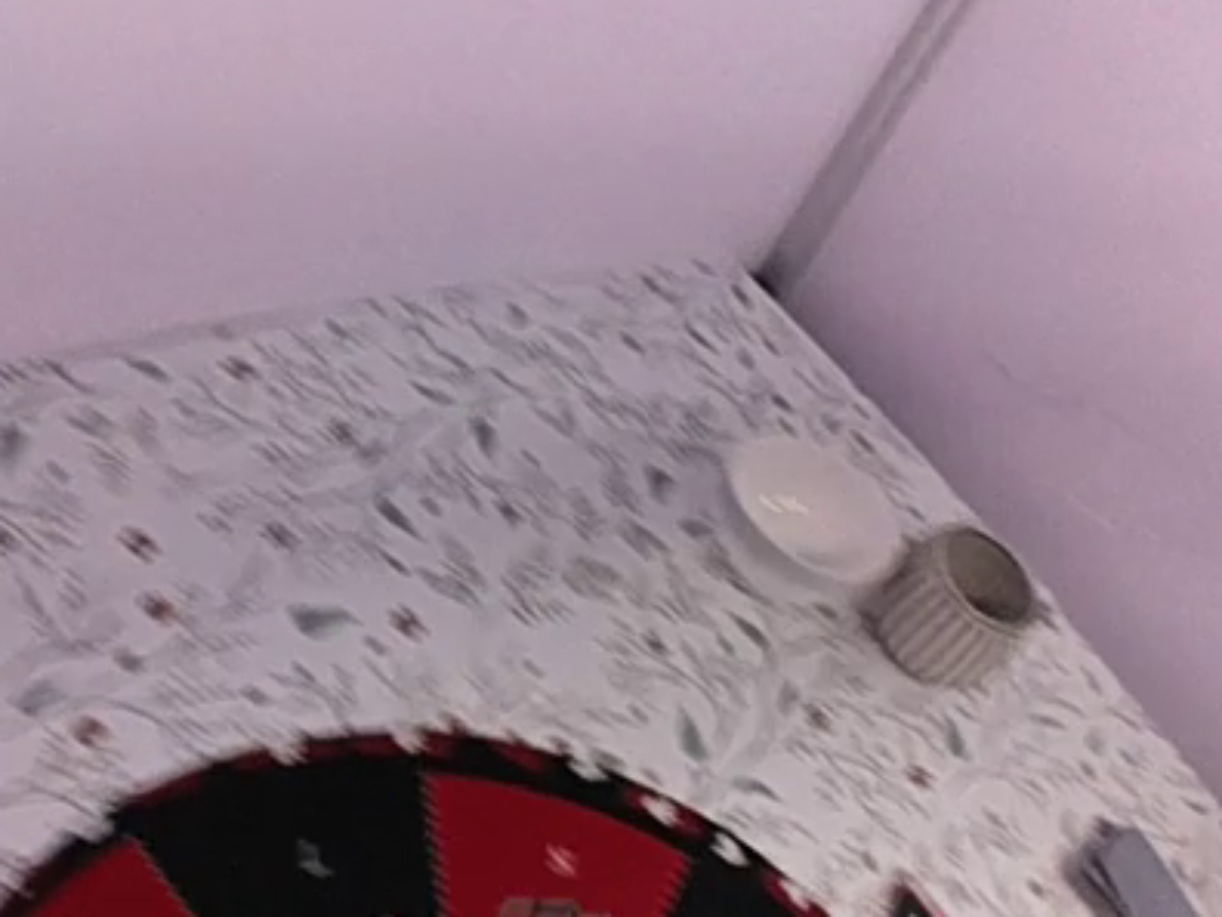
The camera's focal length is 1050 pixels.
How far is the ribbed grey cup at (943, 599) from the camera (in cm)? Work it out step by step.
Real size: about 8.7 cm
Edges: (901, 565), (1008, 653)
Apparent size = sqrt((1008 - 901)^2 + (653 - 565)^2) = 139 px
Distance = focal length * real size / apparent size = 1050 * 8.7 / 139 = 65.7 cm
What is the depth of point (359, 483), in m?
0.569
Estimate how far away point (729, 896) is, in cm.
49.3
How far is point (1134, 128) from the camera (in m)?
0.710
